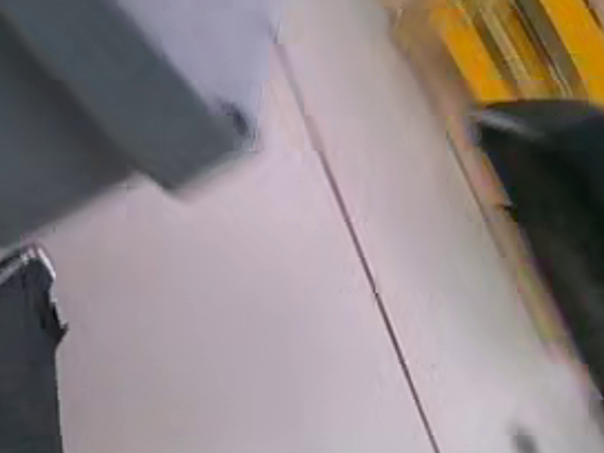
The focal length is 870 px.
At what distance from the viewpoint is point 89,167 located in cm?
13.4

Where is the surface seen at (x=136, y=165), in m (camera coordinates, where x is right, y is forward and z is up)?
(-0.024, 0.125, 0.009)

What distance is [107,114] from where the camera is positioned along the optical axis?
119 mm

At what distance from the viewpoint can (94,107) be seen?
118 millimetres

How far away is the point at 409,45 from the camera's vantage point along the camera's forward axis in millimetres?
502

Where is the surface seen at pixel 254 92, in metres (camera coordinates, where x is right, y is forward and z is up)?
(-0.008, 0.136, 0.021)

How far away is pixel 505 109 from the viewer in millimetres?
102

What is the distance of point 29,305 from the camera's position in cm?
10.2

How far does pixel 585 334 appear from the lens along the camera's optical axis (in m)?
0.088

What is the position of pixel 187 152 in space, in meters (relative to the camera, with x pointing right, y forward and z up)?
(-0.017, 0.125, 0.011)

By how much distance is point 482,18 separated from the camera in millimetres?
488

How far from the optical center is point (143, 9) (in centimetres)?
11.5
